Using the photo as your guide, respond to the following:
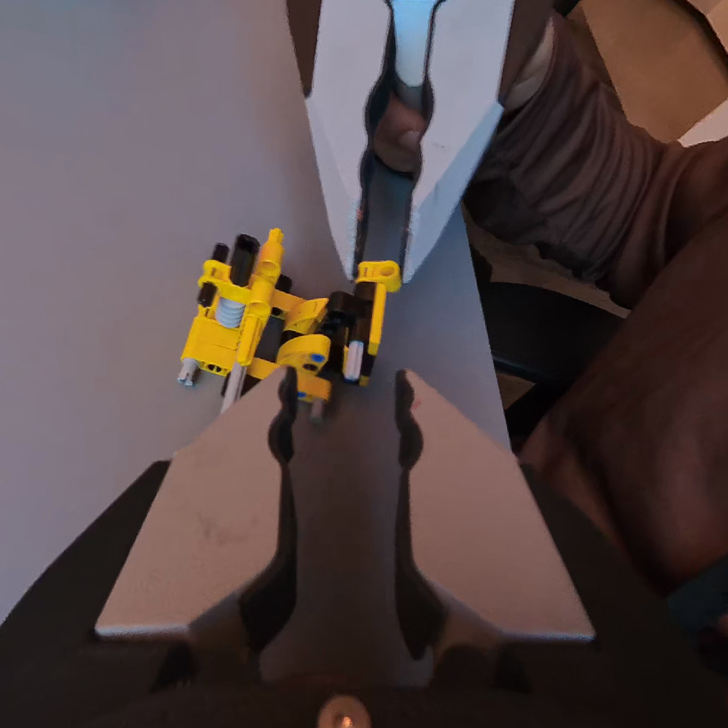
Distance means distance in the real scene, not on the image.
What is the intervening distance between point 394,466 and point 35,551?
0.400 feet

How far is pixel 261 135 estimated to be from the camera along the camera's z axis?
0.24 meters

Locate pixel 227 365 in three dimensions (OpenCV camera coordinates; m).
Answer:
(-0.046, 0.002, 0.151)

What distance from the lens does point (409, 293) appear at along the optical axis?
234 millimetres

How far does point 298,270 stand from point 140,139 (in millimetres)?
84

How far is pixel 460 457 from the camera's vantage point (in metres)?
0.09

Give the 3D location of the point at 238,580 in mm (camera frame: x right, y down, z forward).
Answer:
(-19, 34, 66)

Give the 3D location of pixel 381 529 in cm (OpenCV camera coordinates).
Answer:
(0.7, 6.4, 16.4)

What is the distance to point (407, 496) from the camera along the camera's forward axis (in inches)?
3.29

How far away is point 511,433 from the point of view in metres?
0.52

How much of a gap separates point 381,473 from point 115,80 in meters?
0.20

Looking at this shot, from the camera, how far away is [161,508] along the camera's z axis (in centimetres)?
7.8

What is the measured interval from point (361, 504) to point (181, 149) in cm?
17.2

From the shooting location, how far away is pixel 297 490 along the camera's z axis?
15.7 cm

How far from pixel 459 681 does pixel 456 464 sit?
4.4 centimetres

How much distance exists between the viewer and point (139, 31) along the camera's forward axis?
0.754 feet

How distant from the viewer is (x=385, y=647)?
0.14 m
